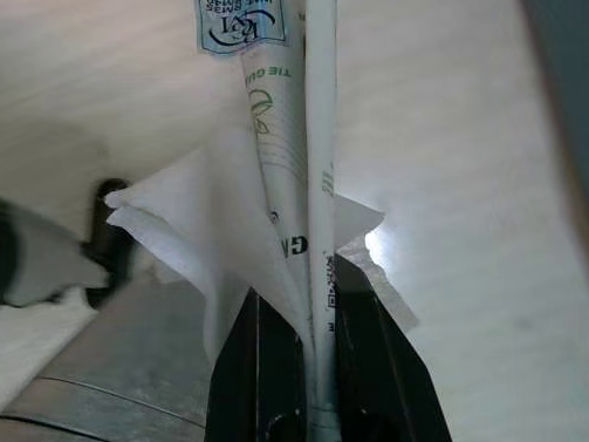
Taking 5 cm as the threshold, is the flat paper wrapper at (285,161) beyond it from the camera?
yep
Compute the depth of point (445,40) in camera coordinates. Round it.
It's roughly 60 cm from the lens.
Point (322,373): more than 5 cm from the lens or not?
yep
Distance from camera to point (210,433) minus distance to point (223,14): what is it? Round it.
Looks like -7 cm.
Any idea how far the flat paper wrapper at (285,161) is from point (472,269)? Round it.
Just about 57 cm.
